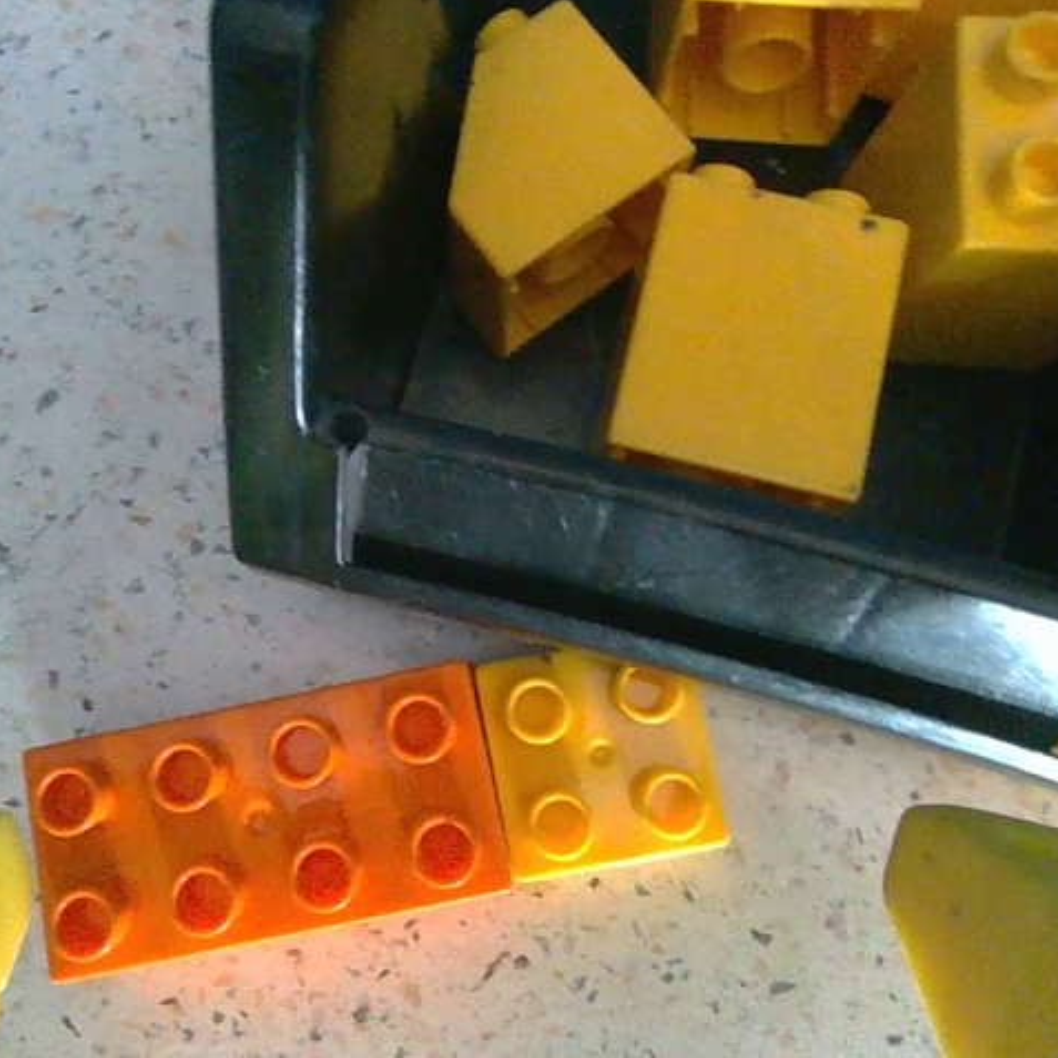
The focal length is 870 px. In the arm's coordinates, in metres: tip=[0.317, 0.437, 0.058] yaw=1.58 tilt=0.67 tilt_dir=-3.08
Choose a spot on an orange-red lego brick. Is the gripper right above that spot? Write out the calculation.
Orange-red lego brick: at (322, 808)
Going straight down, the gripper lands at: (461, 833)
Offset right in the image ≈ -0.019 m
Offset up in the image ≈ 0.003 m
Image right, in the arm's axes = (cos(yaw), sin(yaw)) = (cos(1.58), sin(1.58)) = (-0.009, 1.000)
Image up, in the arm's axes = (-sin(yaw), cos(yaw)) = (-1.000, -0.009)
Move = offset right × image right + offset up × image up = -0.019 × (-0.009, 1.000) + 0.003 × (-1.000, -0.009) = (-0.003, -0.019) m
Target = tip + move = (0.317, 0.437) + (-0.003, -0.019) = (0.314, 0.418) m
Distance to move = √((-0.003)² + (-0.019)²) = 0.019 m
Lined up (within 0.02 m)? 0.019 < 0.02, so yes
